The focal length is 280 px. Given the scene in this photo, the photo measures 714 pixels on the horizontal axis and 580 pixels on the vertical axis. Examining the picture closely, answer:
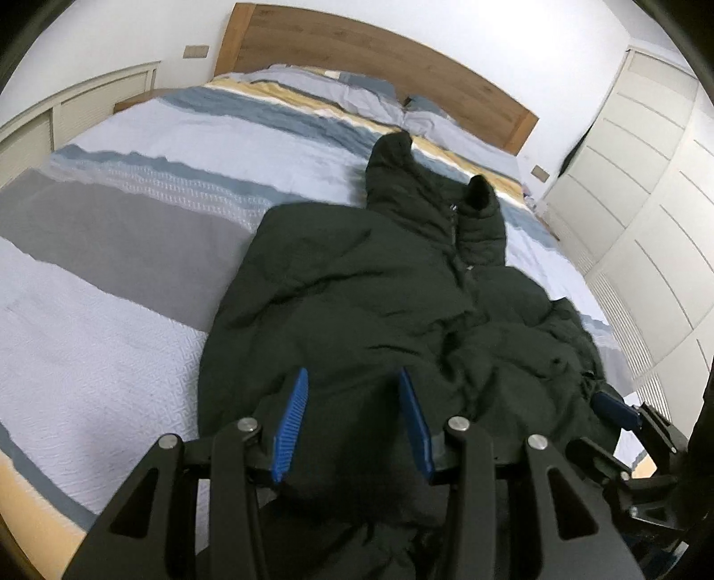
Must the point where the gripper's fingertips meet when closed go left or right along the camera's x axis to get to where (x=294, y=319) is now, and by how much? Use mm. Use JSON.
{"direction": "left", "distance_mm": 33}

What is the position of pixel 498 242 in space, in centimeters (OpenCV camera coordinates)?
(25.8, -10.3, 42.9)

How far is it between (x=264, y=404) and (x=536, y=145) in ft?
6.832

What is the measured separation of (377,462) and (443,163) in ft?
3.368

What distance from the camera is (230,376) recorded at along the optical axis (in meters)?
0.145

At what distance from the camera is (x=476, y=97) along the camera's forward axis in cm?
111.9

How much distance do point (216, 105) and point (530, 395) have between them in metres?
0.917

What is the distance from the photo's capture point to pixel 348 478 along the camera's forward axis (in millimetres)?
112

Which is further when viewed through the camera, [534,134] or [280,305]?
[534,134]

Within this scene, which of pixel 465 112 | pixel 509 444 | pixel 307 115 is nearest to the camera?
pixel 509 444

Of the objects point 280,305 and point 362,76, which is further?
point 362,76

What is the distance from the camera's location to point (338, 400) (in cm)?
12.7

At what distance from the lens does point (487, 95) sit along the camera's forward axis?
43.25 inches

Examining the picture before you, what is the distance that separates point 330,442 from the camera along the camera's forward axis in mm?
118

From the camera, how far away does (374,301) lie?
0.588 ft

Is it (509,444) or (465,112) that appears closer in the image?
(509,444)

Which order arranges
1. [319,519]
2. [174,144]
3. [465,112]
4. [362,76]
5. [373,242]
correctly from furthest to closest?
[465,112], [362,76], [174,144], [373,242], [319,519]

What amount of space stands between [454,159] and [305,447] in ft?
4.004

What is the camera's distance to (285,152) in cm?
49.3

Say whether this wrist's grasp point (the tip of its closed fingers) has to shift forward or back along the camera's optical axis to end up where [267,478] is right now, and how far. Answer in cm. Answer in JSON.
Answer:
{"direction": "back", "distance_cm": 6.9}

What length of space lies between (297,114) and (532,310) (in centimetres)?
84.3

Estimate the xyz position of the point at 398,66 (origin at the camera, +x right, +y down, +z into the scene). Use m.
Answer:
(0.239, -1.226, 1.030)

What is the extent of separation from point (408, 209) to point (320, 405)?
0.331 metres

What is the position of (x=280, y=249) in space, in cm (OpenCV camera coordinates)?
(-5.8, -4.1, 21.1)

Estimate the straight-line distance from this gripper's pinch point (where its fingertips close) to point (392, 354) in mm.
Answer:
27

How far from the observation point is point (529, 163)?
1.445 metres

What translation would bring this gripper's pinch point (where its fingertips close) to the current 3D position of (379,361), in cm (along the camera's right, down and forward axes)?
(1.4, -0.3, 0.9)
